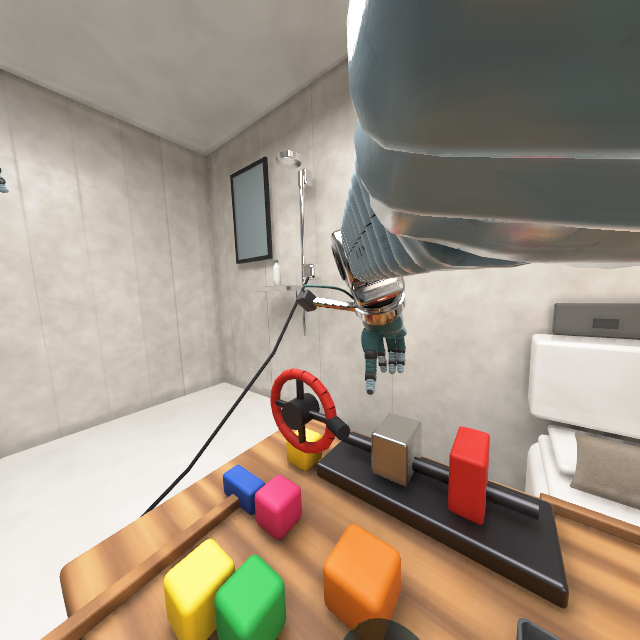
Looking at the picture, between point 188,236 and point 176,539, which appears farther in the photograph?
point 188,236

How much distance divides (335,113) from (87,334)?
8.130 ft

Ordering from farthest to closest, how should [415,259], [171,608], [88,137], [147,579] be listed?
[88,137] → [147,579] → [171,608] → [415,259]

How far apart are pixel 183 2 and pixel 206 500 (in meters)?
2.135

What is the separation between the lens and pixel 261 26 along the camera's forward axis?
1.366m

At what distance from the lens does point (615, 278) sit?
996 millimetres

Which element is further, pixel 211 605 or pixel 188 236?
pixel 188 236

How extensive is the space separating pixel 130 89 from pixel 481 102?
2.740 meters

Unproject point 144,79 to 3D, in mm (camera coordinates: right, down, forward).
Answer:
(-1197, -1640, 1674)

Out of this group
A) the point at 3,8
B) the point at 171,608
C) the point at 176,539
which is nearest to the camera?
the point at 171,608

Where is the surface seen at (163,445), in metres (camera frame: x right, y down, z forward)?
(-1.044, 0.837, 1.638)

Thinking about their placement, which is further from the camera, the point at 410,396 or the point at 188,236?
the point at 188,236

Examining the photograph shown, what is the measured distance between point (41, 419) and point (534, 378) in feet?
9.935

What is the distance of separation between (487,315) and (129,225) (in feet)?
9.097

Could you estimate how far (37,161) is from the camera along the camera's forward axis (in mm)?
1700

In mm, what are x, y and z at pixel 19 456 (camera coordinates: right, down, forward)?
(-1924, 874, 1572)

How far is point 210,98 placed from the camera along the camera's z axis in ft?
6.085

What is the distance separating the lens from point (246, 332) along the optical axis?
8.332 ft

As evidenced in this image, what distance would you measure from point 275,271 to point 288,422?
5.592 feet

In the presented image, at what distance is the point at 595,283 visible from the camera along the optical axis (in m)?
1.030

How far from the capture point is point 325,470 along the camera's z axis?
394 mm

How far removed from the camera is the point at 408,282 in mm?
1493

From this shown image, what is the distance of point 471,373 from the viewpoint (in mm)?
1344
